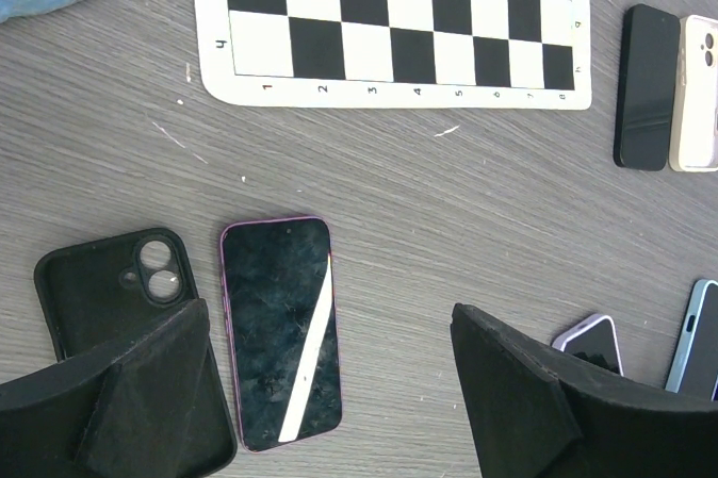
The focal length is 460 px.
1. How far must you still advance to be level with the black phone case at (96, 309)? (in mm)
55
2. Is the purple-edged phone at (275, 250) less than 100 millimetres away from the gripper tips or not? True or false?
False.
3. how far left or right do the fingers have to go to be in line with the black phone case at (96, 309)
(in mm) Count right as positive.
-126
